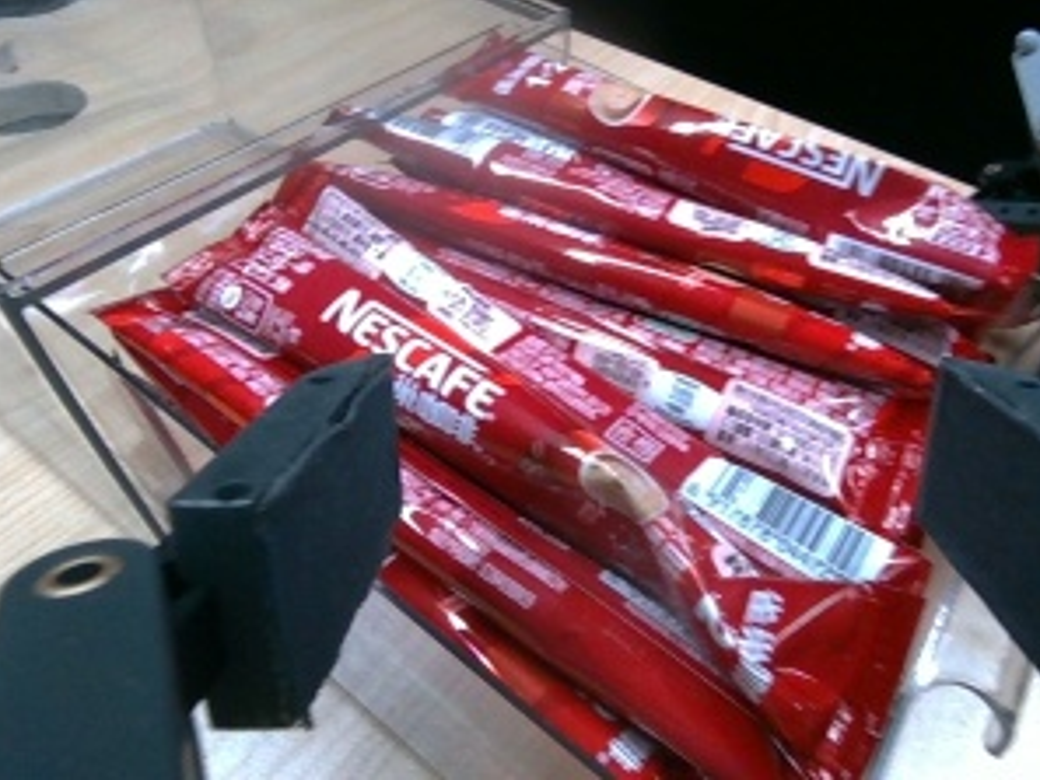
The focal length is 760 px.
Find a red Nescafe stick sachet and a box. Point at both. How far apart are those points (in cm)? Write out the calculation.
Red Nescafe stick sachet: at (884, 215), depth ≈ 16.1 cm
Box: at (78, 127), depth ≈ 30.6 cm
Gap across the image ≈ 27.7 cm
Depth gap = 30.6 - 16.1 = 14.5 cm
Distance = sqrt(gap across the image^2 + depth gap^2) = sqrt(27.7^2 + 14.5^2) = 31.3 cm
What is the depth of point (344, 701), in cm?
18.9
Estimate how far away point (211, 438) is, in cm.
13.3
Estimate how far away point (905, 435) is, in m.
0.14
